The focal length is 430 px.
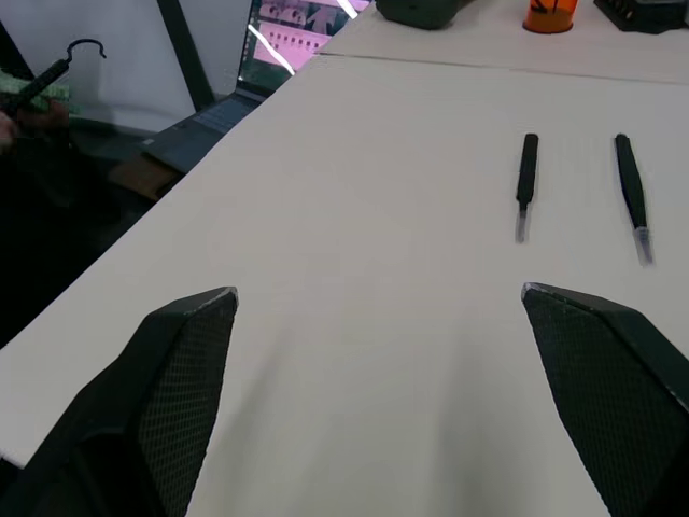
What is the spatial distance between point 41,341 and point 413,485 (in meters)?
0.178

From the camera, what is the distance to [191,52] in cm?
107.2

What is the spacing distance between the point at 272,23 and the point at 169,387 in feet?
3.183

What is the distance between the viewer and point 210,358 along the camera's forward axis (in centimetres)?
8.5

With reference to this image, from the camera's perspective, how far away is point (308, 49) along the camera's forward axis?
0.850 meters

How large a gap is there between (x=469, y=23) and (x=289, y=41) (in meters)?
0.516

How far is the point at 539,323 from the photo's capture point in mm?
96

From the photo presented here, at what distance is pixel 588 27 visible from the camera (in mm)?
422

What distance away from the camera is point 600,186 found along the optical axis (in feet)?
0.792

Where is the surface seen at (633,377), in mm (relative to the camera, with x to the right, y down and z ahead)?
(45, 19, 65)

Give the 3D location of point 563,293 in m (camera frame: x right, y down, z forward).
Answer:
(0.047, 0.008, 0.090)

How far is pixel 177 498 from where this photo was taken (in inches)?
2.65

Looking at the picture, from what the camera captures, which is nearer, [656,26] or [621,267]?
[621,267]

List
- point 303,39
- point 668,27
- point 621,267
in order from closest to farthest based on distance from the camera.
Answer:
point 621,267
point 668,27
point 303,39

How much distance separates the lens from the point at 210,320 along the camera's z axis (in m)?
0.086

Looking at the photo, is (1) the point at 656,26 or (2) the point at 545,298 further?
(1) the point at 656,26

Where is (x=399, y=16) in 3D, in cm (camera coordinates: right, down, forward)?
(6.1, -26.2, 45.9)

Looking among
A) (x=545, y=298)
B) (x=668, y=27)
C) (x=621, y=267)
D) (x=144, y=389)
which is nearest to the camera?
(x=144, y=389)

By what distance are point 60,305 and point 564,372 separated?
226 mm

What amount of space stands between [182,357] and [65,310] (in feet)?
0.585

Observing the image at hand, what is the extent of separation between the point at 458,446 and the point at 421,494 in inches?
0.75

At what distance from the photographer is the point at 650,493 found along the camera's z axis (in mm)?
62

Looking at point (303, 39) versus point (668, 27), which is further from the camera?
point (303, 39)
